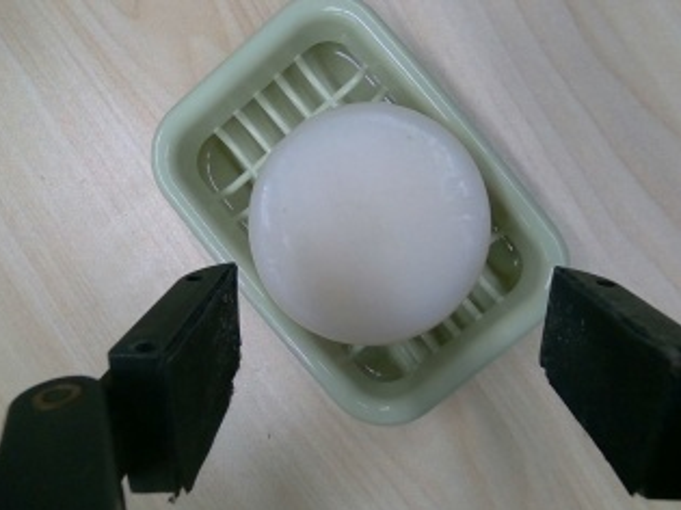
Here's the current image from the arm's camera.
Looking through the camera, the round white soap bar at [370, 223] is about 12 centimetres away.
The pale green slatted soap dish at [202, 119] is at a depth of 14 centimetres.
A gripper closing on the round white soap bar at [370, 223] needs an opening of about 6 centimetres.
